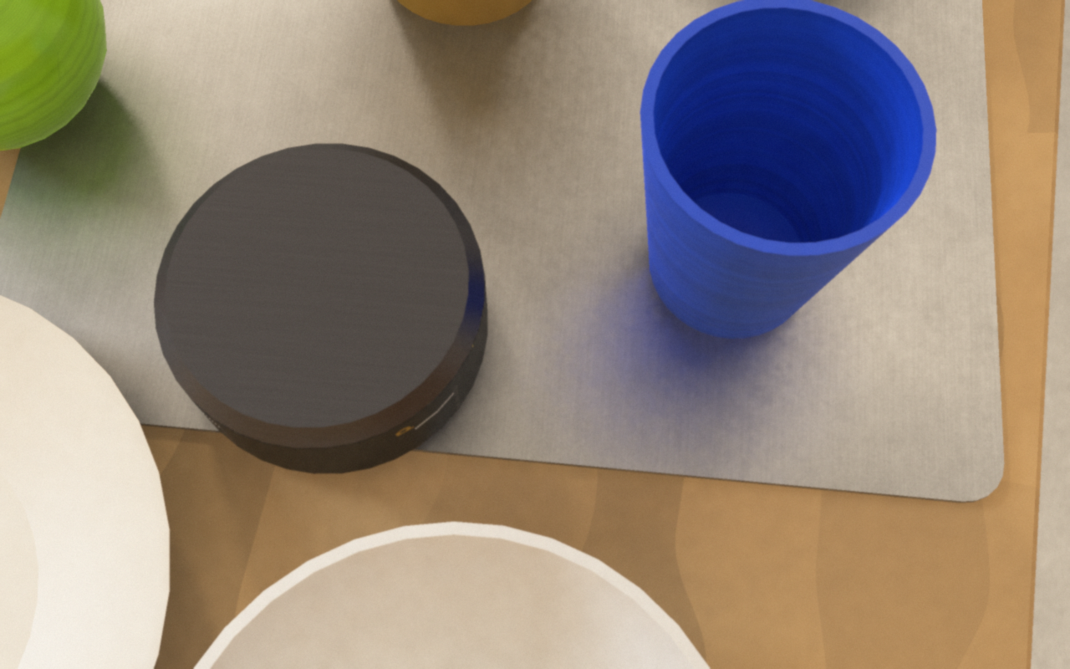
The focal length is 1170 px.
Could you check if the spot at pixel x=985, y=275 is closer to the camera than 500 millimetres? Yes or no?
Yes

Tell me the distance from the viewpoint to the can located at x=324, y=307. A rough figure will do.
294 millimetres

The spot at pixel x=33, y=366 and the spot at pixel x=921, y=98: which is further from the camera?
The spot at pixel x=33, y=366

How much distance separates the camera from the spot at pixel x=507, y=1? A rough figure will do.
358 millimetres

what depth is the cup located at x=775, y=158 at
A rough figure will do.
323 millimetres

From the camera, how far is the spot at pixel x=63, y=603? A rough figure will do.
295 millimetres

Camera distance of the spot at pixel x=477, y=219? A rough figure will do.
342 millimetres

